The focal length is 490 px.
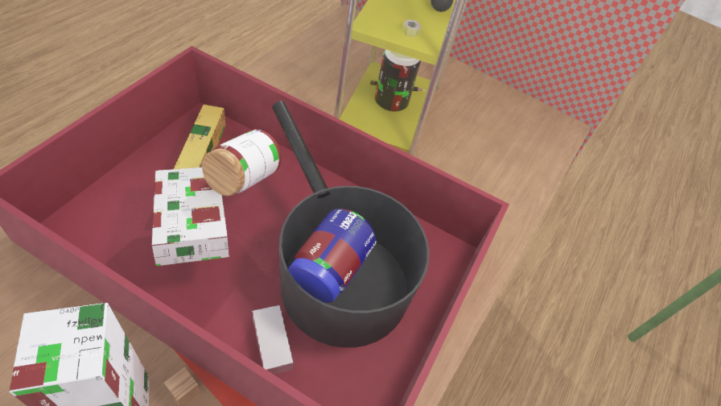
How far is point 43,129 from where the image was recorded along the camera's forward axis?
178.7 centimetres

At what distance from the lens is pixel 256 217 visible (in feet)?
2.608

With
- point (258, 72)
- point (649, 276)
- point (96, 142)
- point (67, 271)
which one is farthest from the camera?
point (649, 276)

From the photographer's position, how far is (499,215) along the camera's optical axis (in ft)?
2.345

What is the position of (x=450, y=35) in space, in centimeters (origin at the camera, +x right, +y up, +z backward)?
(13.3, 24.8, -72.5)

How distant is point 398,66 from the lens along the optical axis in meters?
0.900

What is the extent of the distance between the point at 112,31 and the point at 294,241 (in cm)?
195.8

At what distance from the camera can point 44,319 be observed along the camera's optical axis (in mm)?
444

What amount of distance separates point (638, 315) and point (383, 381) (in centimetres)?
135.0

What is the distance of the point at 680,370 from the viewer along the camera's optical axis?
1.544m

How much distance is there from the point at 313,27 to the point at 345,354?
2.594 ft

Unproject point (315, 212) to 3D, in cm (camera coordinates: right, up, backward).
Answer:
(-6.6, -1.4, -72.7)

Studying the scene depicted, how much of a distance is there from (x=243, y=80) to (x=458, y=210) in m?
0.422

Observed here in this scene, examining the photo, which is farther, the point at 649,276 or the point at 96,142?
the point at 649,276

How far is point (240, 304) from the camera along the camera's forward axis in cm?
69.7

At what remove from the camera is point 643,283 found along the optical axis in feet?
5.695

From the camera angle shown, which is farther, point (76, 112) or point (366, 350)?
point (76, 112)
